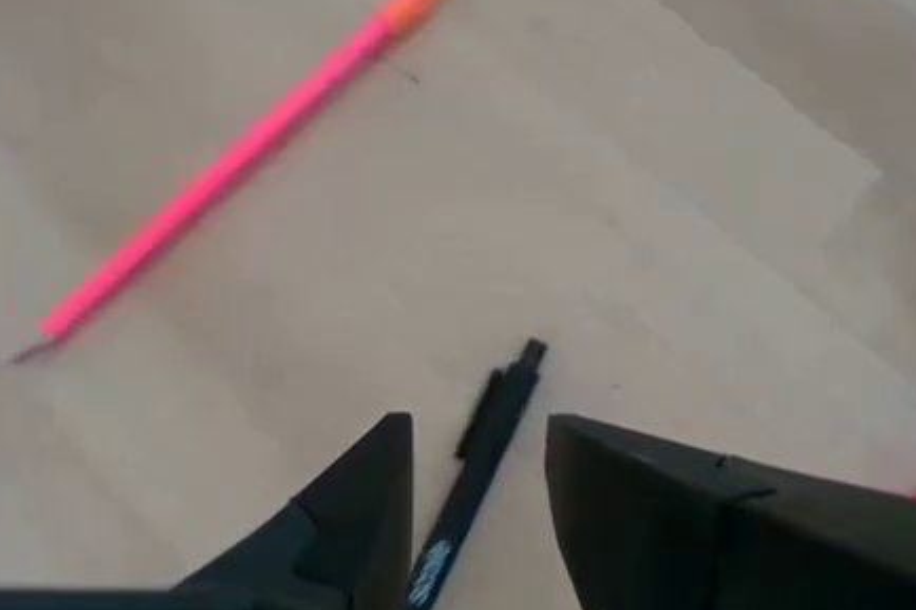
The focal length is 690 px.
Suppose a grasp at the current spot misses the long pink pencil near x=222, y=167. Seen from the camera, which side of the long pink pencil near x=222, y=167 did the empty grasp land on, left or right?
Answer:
right
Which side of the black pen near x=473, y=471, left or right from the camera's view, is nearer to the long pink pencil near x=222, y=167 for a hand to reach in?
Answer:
left
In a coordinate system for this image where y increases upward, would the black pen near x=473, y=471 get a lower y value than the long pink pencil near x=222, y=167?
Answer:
yes
